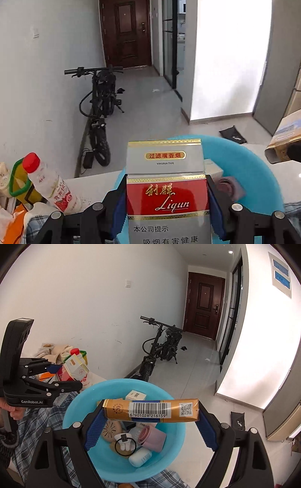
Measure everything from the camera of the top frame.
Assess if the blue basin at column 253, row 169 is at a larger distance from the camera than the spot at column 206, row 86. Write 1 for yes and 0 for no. 0
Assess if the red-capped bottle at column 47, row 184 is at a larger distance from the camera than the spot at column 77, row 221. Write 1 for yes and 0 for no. 1
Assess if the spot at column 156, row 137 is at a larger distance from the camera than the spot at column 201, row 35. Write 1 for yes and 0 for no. 1
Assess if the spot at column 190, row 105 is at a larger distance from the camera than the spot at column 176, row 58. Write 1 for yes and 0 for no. 0
